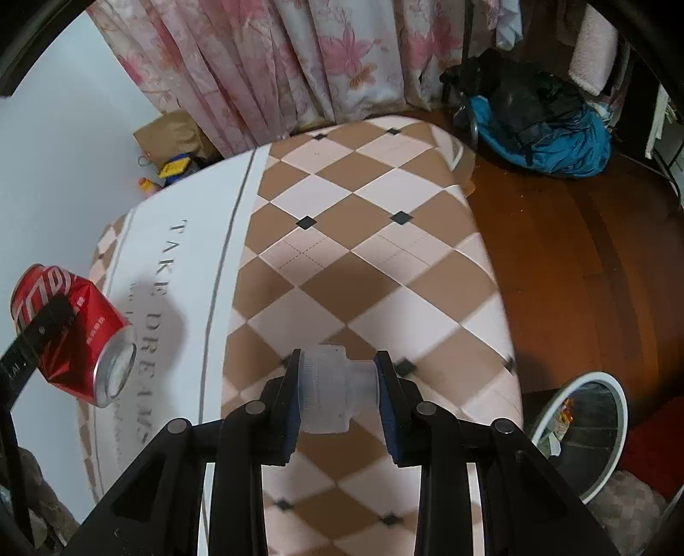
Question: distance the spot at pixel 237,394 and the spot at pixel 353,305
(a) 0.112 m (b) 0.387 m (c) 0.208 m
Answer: a

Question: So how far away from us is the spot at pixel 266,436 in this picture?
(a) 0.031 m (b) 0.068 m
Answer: b

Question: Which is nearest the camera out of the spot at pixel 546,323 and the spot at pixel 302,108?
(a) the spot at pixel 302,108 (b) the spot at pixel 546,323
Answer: b

